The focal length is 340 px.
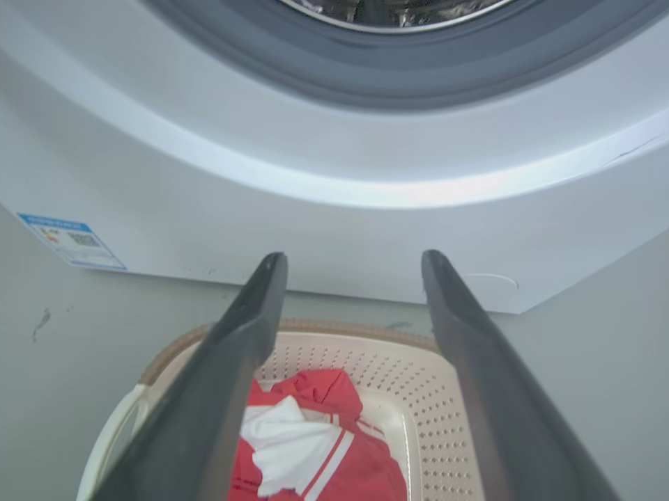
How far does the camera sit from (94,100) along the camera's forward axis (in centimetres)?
22.8

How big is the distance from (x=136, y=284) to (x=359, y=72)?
414mm

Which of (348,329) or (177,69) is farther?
(348,329)

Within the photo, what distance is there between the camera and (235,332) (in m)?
0.087

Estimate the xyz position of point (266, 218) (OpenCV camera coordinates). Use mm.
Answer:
(-62, -29, 316)

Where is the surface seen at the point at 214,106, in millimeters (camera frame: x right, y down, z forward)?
(-83, -100, 240)

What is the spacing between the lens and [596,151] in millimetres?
224

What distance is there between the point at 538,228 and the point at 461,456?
0.224m

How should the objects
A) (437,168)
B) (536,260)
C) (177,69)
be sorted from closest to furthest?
(177,69) → (437,168) → (536,260)

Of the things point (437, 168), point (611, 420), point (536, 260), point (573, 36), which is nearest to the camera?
point (573, 36)

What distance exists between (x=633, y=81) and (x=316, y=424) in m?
0.370

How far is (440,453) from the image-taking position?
35.0 cm

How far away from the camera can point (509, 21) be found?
0.684 ft

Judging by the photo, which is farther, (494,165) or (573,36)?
(494,165)

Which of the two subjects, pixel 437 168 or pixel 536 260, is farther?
pixel 536 260

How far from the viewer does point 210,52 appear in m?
0.207

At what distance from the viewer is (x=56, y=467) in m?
0.380

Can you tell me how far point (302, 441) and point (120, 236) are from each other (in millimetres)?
277

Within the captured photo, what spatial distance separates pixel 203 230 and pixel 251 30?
7.92 inches

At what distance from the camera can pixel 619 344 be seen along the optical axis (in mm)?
507

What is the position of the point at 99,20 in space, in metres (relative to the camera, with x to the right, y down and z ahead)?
(-0.135, -0.132, 0.196)

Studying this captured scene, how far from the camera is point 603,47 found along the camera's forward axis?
0.172 meters

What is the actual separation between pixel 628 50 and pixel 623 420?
1.679ft
